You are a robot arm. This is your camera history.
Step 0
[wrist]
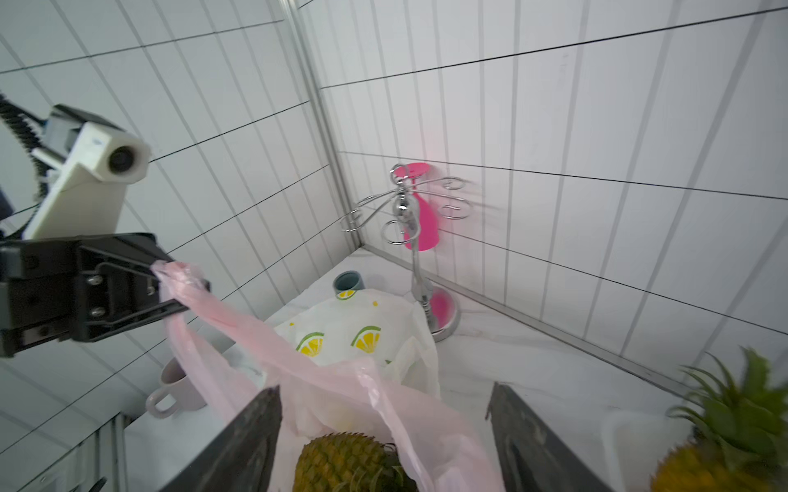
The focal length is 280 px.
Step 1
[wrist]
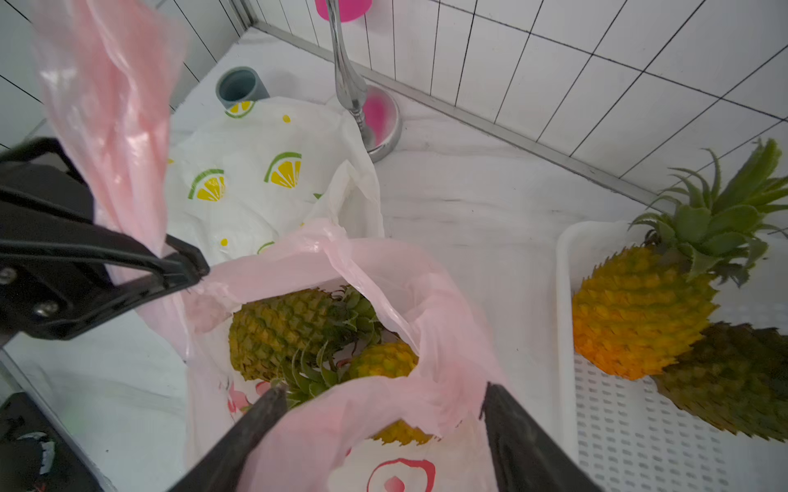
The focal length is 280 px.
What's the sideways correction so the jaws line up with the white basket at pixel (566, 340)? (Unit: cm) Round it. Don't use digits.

Right nineteen centimetres

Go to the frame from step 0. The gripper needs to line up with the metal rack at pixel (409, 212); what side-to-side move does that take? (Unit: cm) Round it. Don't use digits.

Right four centimetres

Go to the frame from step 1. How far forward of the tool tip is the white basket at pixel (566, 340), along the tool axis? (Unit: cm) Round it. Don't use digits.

Sixteen centimetres

